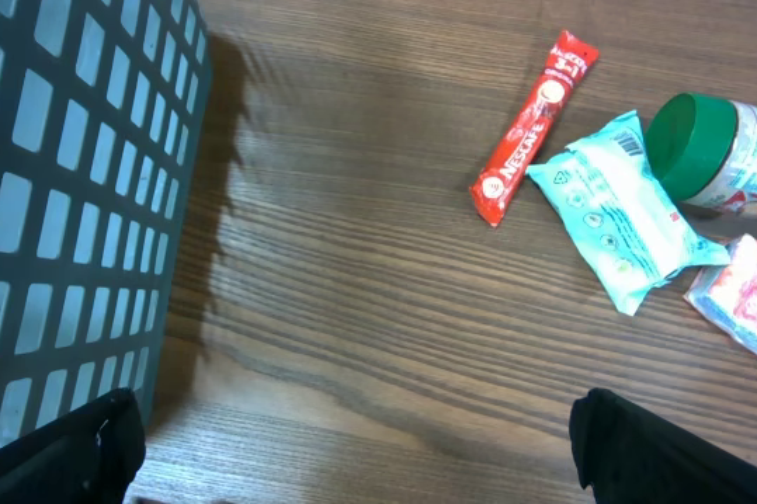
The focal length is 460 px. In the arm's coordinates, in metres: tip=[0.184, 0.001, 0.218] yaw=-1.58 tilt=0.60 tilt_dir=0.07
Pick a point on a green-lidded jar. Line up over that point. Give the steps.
Green-lidded jar: pixel (729, 148)
Going straight down, the gripper lands at: (378, 344)
Gap right in the picture ≈ 0.208 m
Gap up in the picture ≈ 0.119 m
Picture right, in the arm's axes = (cos(yaw), sin(yaw)) = (cos(-1.58), sin(-1.58)) = (-0.009, -1.000)
Picture up, in the arm's axes = (-sin(yaw), cos(yaw)) = (1.000, -0.009)
Move = gap right × picture right + gap up × picture up = 0.208 × (-0.009, -1.000) + 0.119 × (1.000, -0.009) = (0.117, -0.209) m
Goal = tip + move = (0.184, 0.001) + (0.117, -0.209) = (0.301, -0.208) m
Length of the move = √(0.117² + (-0.209)²) = 0.240 m
Lined up already (within 0.02 m)? 0.240 ≥ 0.02, so no
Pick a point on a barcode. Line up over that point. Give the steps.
Barcode: pixel (625, 139)
Going straight down, the gripper lands at: (378, 344)
Gap right in the picture ≈ 0.165 m
Gap up in the picture ≈ 0.138 m
Picture right, in the arm's axes = (cos(yaw), sin(yaw)) = (cos(-1.58), sin(-1.58)) = (-0.009, -1.000)
Picture up, in the arm's axes = (-sin(yaw), cos(yaw)) = (1.000, -0.009)
Move = gap right × picture right + gap up × picture up = 0.165 × (-0.009, -1.000) + 0.138 × (1.000, -0.009) = (0.137, -0.166) m
Goal = tip + move = (0.184, 0.001) + (0.137, -0.166) = (0.321, -0.165) m
Length of the move = √(0.137² + (-0.166)²) = 0.215 m
Lined up already (within 0.02 m)? 0.215 ≥ 0.02, so no
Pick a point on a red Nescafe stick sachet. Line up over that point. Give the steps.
Red Nescafe stick sachet: pixel (573, 55)
Going straight down, the gripper lands at: (378, 344)
Gap right in the picture ≈ 0.143 m
Gap up in the picture ≈ 0.211 m
Picture right, in the arm's axes = (cos(yaw), sin(yaw)) = (cos(-1.58), sin(-1.58)) = (-0.009, -1.000)
Picture up, in the arm's axes = (-sin(yaw), cos(yaw)) = (1.000, -0.009)
Move = gap right × picture right + gap up × picture up = 0.143 × (-0.009, -1.000) + 0.211 × (1.000, -0.009) = (0.210, -0.145) m
Goal = tip + move = (0.184, 0.001) + (0.210, -0.145) = (0.394, -0.144) m
Length of the move = √(0.210² + (-0.145)²) = 0.255 m
Lined up already (within 0.02 m)? 0.255 ≥ 0.02, so no
